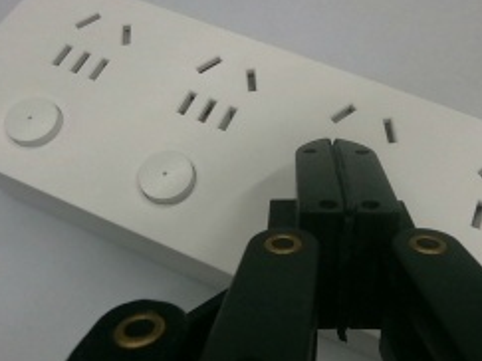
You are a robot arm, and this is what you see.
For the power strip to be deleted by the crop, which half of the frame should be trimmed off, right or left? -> Left.
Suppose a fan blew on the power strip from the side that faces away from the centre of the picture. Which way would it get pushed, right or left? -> Right.
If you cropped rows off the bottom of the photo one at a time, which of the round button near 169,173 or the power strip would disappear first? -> The round button.
